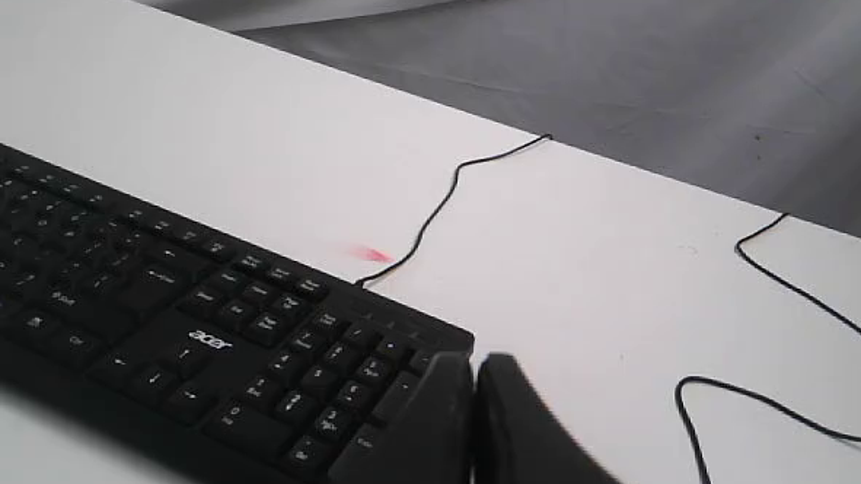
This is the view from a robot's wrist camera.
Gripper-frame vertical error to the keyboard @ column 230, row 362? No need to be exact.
0.10 m down
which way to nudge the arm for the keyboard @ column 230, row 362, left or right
left
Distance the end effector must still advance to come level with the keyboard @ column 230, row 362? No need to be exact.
approx. 0.20 m
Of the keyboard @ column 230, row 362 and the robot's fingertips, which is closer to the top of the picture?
the keyboard @ column 230, row 362
